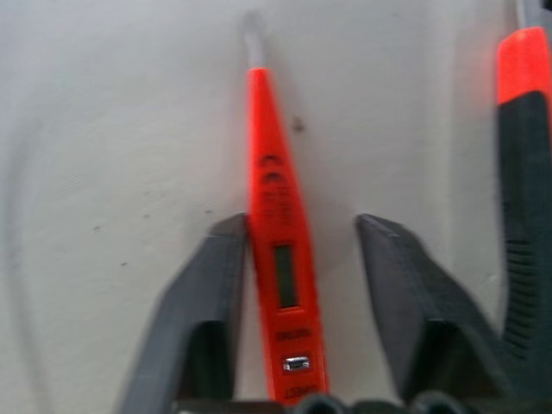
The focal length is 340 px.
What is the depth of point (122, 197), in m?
0.10
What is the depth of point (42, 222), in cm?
9.9
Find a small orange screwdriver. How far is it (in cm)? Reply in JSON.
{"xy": [278, 260], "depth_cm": 9.5}
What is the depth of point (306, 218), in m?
0.10
